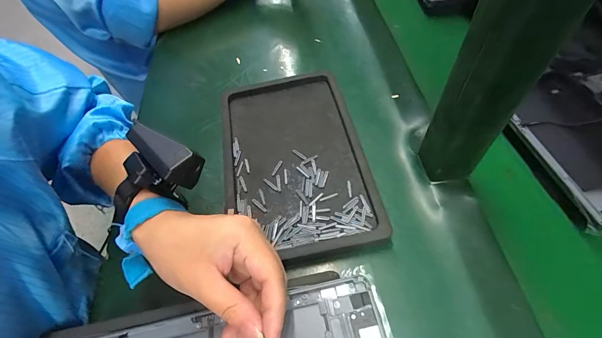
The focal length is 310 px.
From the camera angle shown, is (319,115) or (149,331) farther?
(319,115)

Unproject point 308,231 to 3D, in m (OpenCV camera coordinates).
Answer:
(0.008, 0.061, 0.303)

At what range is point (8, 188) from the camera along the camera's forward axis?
0.729 feet

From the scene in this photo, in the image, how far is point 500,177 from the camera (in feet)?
1.100

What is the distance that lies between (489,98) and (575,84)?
25.7 centimetres

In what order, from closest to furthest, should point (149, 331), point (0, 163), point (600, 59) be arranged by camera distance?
point (0, 163)
point (149, 331)
point (600, 59)

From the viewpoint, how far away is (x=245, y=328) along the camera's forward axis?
0.647ft

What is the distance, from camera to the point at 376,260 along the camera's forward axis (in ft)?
0.968

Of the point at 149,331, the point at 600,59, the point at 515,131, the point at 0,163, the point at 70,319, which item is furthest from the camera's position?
the point at 600,59

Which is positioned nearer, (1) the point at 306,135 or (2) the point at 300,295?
(2) the point at 300,295

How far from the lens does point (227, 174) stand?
13.92 inches

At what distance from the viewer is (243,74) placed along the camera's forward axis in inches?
18.36

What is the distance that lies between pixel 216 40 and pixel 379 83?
287 millimetres

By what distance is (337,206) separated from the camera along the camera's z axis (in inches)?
12.47

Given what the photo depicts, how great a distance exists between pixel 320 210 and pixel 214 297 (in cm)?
14.3

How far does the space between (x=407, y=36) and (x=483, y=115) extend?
0.324 m

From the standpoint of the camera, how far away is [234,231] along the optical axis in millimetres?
211

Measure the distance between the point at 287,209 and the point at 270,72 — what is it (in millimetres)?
235

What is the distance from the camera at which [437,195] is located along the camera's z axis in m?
0.322

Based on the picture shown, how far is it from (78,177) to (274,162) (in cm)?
19.2

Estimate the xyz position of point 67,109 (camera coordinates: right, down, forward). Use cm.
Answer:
(-20.9, -5.3, 27.7)

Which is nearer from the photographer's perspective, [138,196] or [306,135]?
[138,196]

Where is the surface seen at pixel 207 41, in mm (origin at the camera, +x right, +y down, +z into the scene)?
(-156, -213, 520)
